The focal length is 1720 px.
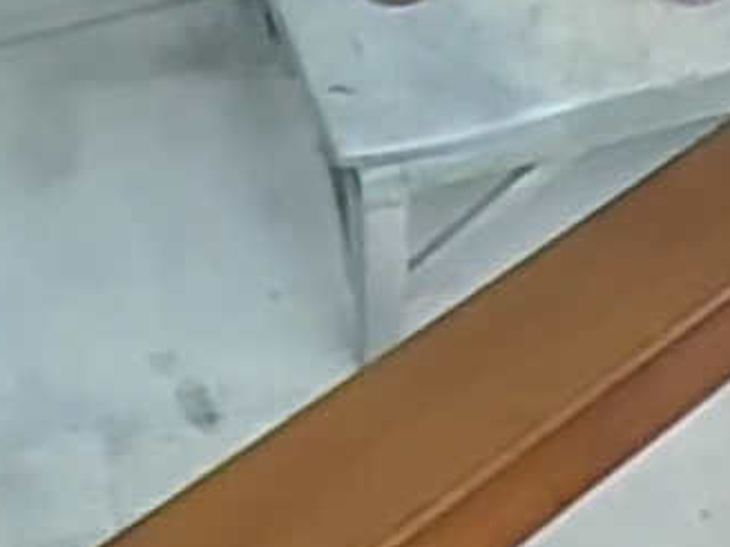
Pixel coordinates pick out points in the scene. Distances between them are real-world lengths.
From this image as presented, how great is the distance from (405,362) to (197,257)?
148.6 cm

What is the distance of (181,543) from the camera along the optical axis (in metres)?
0.29

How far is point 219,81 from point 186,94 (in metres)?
0.04

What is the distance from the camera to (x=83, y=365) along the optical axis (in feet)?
5.64

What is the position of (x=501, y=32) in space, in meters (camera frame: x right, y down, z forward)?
(0.118, -0.209, 1.483)

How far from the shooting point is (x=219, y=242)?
179.2 centimetres

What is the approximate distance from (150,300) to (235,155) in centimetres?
19.9

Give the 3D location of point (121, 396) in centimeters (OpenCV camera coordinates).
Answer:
(-23.7, 12.0, 169.3)

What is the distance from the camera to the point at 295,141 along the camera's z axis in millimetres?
1854

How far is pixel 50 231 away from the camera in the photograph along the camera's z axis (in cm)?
182.7

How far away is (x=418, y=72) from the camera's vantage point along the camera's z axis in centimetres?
148.2

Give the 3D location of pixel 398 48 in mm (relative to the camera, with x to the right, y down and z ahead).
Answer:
(30, -197, 1499)

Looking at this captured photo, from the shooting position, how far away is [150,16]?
1969 millimetres

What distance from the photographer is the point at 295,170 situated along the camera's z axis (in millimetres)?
1829

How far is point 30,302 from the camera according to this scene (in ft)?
5.81
